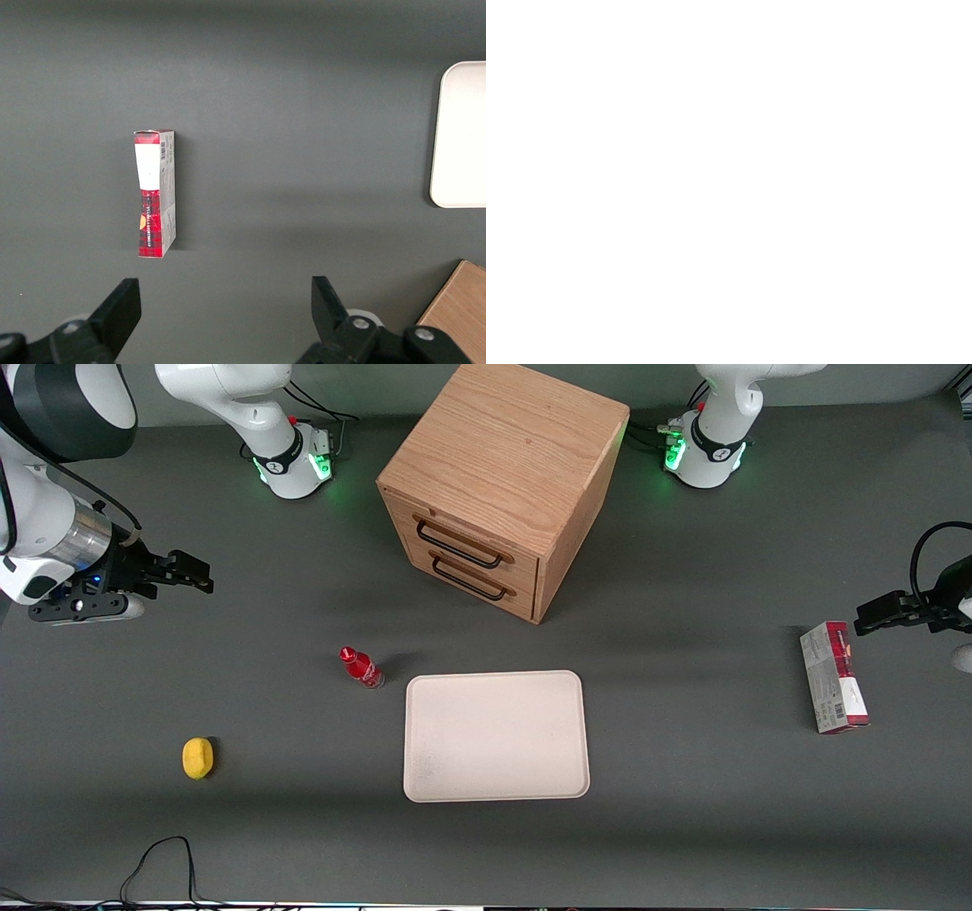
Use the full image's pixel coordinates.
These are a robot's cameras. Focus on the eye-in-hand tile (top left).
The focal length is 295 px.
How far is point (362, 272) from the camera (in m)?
0.58
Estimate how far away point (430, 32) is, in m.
0.50
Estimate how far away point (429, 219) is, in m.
0.56
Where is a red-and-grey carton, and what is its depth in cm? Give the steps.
Position in the image: (155, 193)
Opposite edges: (154, 130), (157, 258)
Apparent size = √((157 - 154)² + (258 - 130)²) = 128 px
Physical size ≈ 20.5 cm
Distance = focal length × physical size / apparent size = 295 × 20.5 / 128 = 47.2 cm
